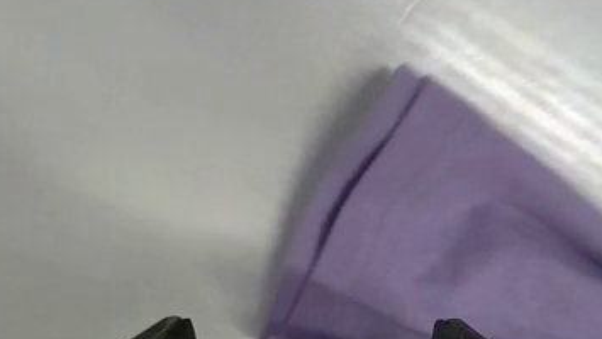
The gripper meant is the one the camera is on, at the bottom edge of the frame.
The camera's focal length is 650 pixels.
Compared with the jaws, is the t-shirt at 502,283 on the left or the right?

Right!

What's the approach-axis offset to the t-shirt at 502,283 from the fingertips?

4.5 cm or so.

